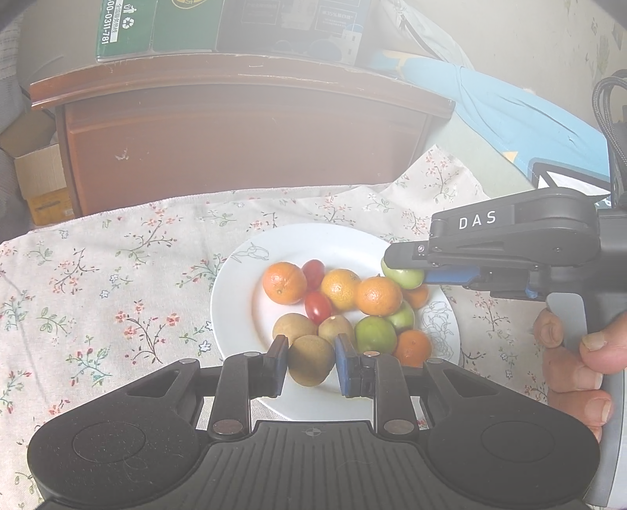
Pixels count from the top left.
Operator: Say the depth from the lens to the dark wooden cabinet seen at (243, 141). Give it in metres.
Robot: 0.276 metres
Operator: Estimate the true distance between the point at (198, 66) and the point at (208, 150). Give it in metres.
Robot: 0.093 metres
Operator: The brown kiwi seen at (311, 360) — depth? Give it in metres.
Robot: 0.136 metres
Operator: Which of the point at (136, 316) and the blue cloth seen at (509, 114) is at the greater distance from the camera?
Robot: the blue cloth seen at (509, 114)
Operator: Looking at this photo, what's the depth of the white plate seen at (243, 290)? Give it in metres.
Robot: 0.218 metres
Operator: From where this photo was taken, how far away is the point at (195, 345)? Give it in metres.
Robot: 0.186 metres
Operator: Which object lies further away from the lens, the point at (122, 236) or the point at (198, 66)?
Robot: the point at (122, 236)
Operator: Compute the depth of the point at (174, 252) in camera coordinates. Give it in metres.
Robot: 0.243 metres
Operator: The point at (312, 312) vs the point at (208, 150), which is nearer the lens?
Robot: the point at (312, 312)
